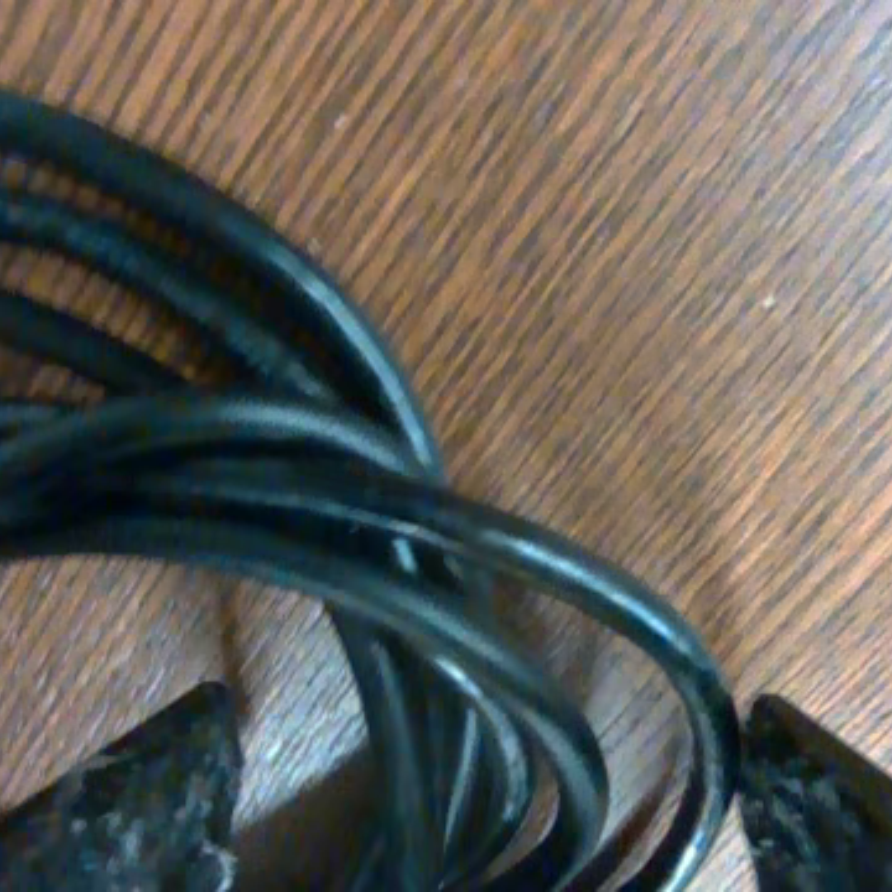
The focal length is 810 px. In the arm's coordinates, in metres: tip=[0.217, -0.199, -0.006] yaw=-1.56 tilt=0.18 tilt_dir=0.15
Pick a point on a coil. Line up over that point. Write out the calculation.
Coil: at (206, 472)
Spot straight below the gripper: (496, 731)
Error right in the picture ≈ -0.030 m
Error up in the picture ≈ 0.034 m
Picture right, in the arm's axes = (cos(yaw), sin(yaw)) = (cos(-1.56), sin(-1.56)) = (0.011, -1.000)
Picture up, in the arm's axes = (-sin(yaw), cos(yaw)) = (1.000, 0.011)
Move = error right × picture right + error up × picture up = -0.030 × (0.011, -1.000) + 0.034 × (1.000, 0.011) = (0.034, 0.030) m
Target = tip + move = (0.217, -0.199) + (0.034, 0.030) = (0.251, -0.169) m
Length of the move = √(0.034² + 0.030²) = 0.045 m
Lined up before moving (within 0.02 m)? 0.045 ≥ 0.02, so no
